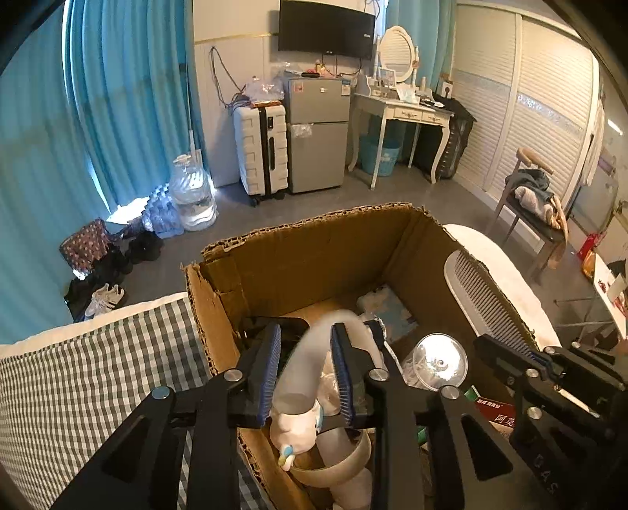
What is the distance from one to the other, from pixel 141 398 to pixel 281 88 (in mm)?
1513

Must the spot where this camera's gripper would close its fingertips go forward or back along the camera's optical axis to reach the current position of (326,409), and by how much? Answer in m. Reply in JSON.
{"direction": "forward", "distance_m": 0.060}

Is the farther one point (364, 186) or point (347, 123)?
point (364, 186)

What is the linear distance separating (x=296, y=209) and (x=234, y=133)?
74.0 cm

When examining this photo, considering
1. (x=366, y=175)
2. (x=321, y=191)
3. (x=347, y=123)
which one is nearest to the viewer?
(x=347, y=123)

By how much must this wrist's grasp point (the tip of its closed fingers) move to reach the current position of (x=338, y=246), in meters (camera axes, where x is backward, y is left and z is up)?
(-0.099, -0.032, 0.056)

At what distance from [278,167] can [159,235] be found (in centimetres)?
83.8

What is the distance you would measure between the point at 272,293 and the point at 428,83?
7.668 ft

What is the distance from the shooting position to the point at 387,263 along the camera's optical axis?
0.294 metres

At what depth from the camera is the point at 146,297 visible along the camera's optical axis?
1005mm

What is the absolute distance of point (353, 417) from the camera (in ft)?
0.210

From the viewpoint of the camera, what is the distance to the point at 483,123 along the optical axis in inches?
55.22

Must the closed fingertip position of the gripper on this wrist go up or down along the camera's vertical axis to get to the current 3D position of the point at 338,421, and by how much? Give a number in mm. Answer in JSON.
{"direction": "down", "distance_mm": 108}

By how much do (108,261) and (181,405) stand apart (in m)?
1.412

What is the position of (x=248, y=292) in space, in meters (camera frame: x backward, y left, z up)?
(-0.226, 0.053, -0.022)

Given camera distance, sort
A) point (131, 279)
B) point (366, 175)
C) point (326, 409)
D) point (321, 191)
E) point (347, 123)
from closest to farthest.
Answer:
point (326, 409), point (131, 279), point (347, 123), point (321, 191), point (366, 175)

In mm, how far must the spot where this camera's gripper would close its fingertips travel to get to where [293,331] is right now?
115

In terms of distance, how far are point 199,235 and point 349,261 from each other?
126.7 cm

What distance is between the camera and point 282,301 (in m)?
0.264

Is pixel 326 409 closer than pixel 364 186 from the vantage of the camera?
Yes

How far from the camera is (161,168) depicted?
4.824ft

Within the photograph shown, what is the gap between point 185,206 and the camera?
120.7cm

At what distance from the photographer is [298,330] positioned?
0.242 meters

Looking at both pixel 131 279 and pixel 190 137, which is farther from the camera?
pixel 190 137

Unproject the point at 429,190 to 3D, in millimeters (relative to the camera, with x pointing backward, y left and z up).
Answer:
(-1778, -1053, 660)

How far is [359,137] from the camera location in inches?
68.79

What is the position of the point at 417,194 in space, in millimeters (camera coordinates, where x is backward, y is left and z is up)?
(-1720, -896, 594)
